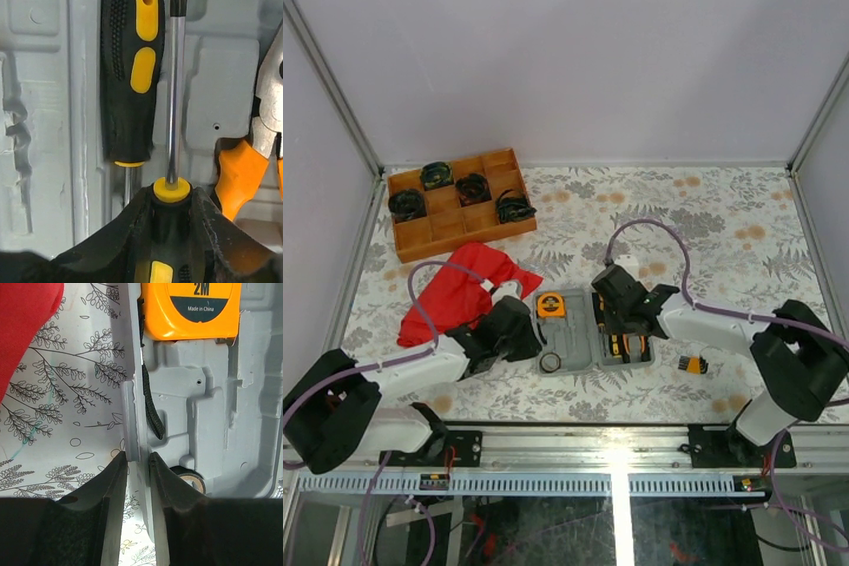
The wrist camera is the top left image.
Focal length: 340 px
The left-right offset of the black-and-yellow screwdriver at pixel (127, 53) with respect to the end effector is 1.7 cm left.
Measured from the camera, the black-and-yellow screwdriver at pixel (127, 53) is 12.9 cm away.
